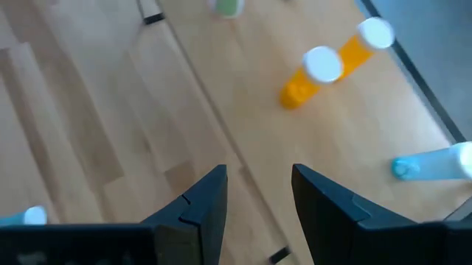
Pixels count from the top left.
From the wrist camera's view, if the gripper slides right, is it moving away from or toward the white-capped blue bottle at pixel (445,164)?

toward

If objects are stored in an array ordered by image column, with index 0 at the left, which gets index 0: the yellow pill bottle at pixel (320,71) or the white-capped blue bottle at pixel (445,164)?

the yellow pill bottle

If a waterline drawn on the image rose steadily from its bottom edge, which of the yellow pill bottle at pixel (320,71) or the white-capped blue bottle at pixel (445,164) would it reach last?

the yellow pill bottle

